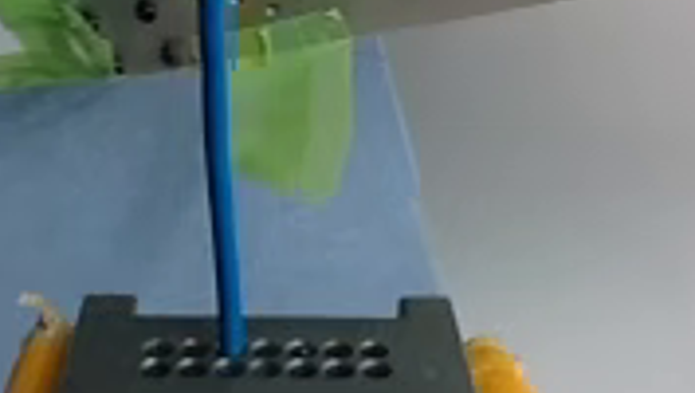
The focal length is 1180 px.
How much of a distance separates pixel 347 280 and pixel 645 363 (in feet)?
0.993

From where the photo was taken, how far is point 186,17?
1.818 feet

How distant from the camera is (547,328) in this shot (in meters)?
0.960

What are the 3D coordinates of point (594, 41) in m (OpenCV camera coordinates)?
(0.215, -0.136, 1.055)

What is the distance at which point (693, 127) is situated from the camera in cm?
100.2

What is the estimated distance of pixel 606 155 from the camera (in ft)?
3.320

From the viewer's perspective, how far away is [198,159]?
2.245 ft

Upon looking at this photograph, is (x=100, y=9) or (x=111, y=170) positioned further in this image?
(x=111, y=170)

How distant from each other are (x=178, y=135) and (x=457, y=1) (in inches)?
7.85

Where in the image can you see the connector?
(261,391)

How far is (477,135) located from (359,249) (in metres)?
0.338

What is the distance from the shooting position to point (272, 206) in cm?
68.9

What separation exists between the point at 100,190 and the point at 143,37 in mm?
161

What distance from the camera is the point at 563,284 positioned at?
3.210 feet

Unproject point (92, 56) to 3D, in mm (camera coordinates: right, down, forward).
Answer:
(-125, -68, 569)

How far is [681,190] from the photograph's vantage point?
3.256 feet

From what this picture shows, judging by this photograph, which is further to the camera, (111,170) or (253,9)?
(111,170)
